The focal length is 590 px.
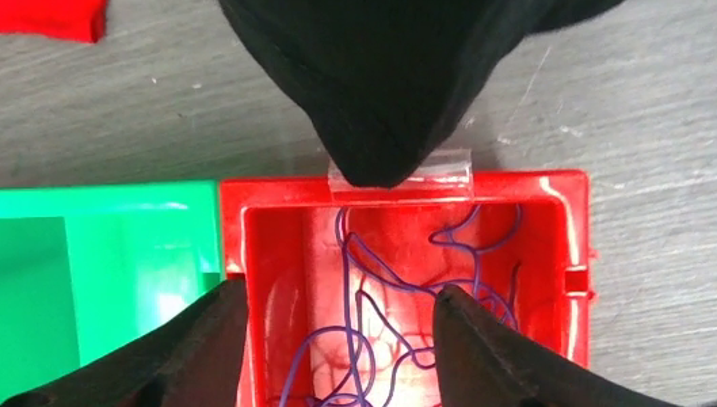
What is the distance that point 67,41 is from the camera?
281mm

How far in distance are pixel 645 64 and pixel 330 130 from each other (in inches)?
7.78

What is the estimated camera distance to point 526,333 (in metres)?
0.233

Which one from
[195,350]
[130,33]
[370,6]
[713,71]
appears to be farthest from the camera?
[130,33]

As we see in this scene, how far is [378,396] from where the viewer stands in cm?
27.3

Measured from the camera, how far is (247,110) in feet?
0.893

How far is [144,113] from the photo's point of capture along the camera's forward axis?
27.9 cm

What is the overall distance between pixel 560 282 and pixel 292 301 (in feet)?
0.367

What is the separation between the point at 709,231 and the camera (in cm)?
25.1

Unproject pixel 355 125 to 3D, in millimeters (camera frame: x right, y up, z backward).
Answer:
(-1, 13, -98)

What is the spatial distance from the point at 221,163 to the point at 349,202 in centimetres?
10.8

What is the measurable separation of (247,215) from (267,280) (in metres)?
0.030

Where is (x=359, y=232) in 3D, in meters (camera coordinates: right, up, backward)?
(0.000, -0.013, -0.267)

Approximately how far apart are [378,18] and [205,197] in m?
0.134

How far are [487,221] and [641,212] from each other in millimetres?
66

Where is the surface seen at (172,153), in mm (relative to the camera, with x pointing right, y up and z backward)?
(-89, 23, -279)

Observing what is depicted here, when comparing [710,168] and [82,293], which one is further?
[82,293]

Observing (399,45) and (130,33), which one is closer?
(399,45)

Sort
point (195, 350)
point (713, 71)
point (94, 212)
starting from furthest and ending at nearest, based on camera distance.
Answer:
point (713, 71) > point (94, 212) > point (195, 350)

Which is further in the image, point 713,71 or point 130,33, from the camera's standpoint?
point 130,33

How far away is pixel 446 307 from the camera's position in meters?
0.132

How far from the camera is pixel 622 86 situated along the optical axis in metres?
0.250

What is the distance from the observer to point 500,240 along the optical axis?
0.849 feet
